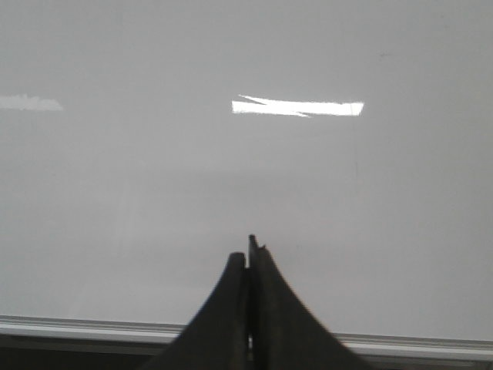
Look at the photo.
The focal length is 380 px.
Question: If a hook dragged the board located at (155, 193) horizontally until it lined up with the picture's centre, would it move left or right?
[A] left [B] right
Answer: [B] right

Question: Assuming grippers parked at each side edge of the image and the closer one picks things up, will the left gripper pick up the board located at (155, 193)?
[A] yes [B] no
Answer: [A] yes

